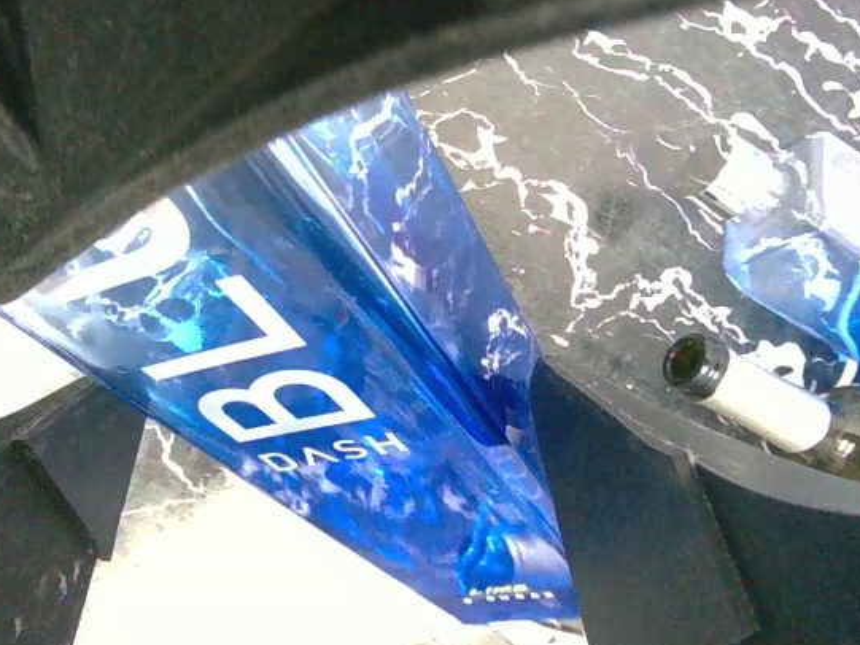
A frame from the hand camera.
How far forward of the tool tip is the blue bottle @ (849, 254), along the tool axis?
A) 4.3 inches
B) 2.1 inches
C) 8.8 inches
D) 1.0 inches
A) 4.3 inches
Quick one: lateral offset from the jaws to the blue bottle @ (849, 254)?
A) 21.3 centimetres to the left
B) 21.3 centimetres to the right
B) 21.3 centimetres to the right
